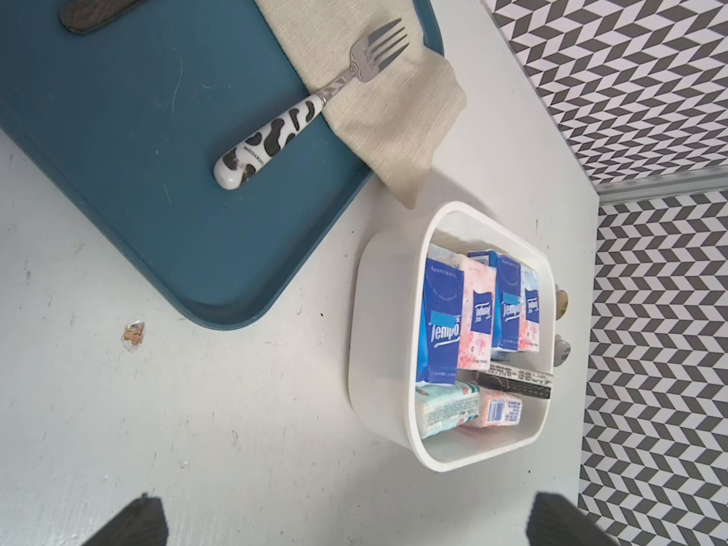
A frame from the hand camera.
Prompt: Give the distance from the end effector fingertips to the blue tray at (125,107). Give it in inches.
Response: 6.9

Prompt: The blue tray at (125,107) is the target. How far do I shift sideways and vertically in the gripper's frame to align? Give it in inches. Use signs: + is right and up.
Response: -3.5, 2.8

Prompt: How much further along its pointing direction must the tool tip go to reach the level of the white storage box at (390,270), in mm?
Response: 168

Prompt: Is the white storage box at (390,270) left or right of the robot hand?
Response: right

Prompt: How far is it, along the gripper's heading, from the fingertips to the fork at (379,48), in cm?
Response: 25.7

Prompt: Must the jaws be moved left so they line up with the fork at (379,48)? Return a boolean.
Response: False

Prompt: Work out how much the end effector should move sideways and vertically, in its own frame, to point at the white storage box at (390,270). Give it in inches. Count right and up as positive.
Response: 1.8, -1.0

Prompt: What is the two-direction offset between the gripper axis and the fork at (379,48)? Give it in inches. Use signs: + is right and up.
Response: 1.6, 3.8

